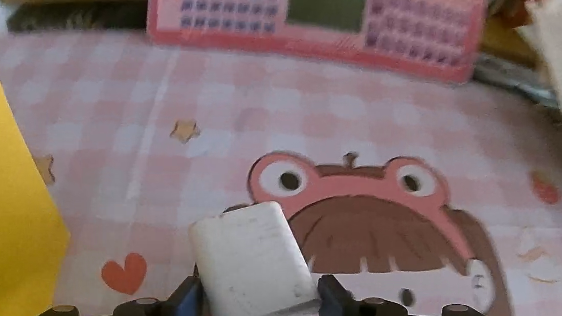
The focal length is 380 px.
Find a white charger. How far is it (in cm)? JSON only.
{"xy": [254, 273], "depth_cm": 13.8}
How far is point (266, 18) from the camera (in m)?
0.314
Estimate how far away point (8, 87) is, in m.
0.303
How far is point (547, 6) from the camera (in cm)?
30.3
